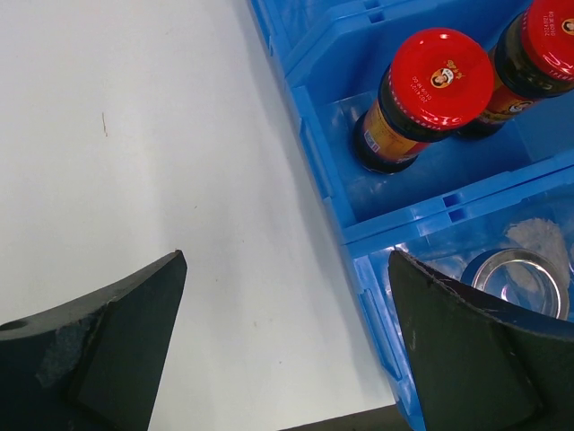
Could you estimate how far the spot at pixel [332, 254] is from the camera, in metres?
~0.338 m
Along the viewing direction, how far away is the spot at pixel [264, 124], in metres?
~0.353 m
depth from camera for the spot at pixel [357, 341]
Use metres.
~0.328 m
